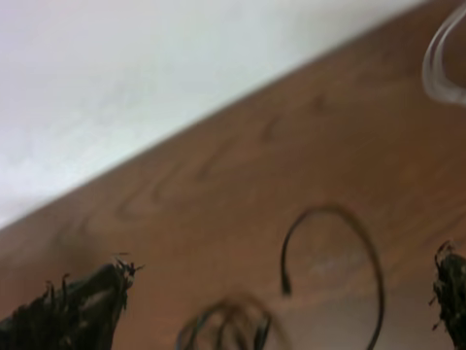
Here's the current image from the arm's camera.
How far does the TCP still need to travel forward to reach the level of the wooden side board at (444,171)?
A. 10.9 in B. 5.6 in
A
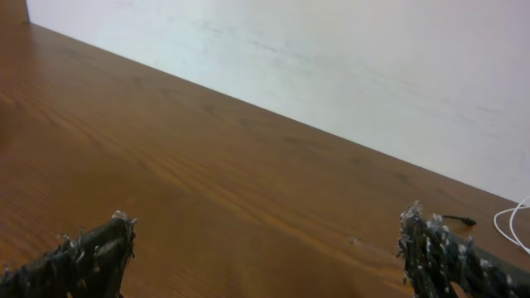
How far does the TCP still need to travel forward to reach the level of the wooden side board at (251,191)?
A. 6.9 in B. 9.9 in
B
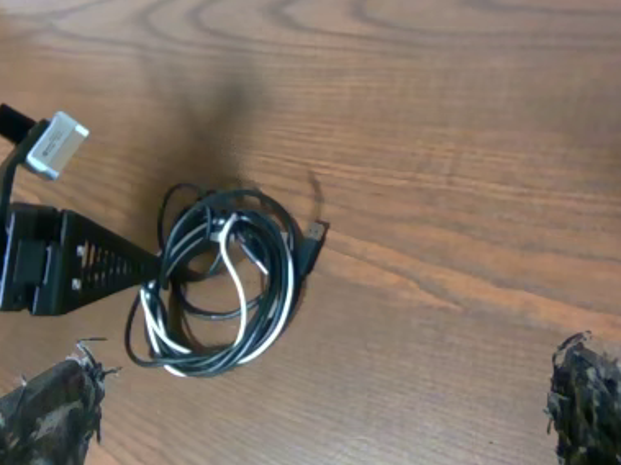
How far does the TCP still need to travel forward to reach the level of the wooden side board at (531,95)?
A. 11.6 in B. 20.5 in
A
